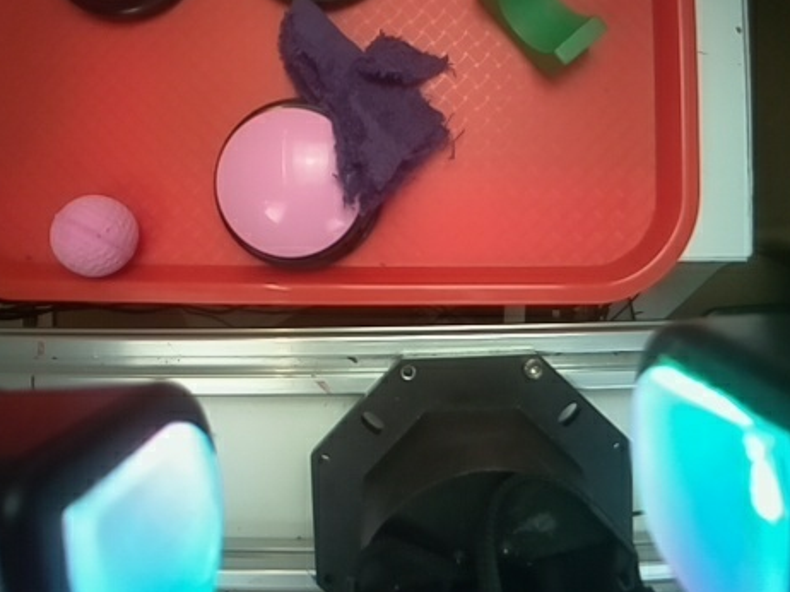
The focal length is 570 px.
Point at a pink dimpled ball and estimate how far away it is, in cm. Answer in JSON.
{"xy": [93, 235], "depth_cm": 26.5}
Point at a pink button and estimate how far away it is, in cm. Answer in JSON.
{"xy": [286, 187], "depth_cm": 25.7}
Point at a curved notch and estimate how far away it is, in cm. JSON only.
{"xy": [542, 7], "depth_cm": 28.8}
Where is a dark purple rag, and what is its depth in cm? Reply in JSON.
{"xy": [359, 103], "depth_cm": 25.7}
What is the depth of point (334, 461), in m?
0.253
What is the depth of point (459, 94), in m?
0.296
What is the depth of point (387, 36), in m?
0.282
